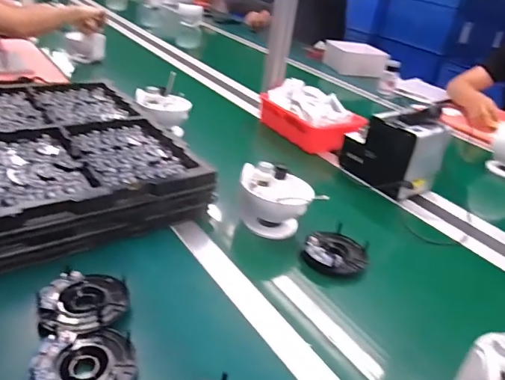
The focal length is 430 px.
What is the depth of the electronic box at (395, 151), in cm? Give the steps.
Edge pixels: (339, 152), (445, 152)
True size ~ 22.6 cm
Size in pixels = 445 - 339 = 106 px
Distance from the camera = focal length * true size / size in pixels = 430 * 22.6 / 106 = 91.7 cm
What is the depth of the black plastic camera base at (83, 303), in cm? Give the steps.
Edge pixels: (36, 303), (129, 303)
True size ~ 11.2 cm
Size in pixels = 129 - 36 = 93 px
Distance from the camera = focal length * true size / size in pixels = 430 * 11.2 / 93 = 51.8 cm
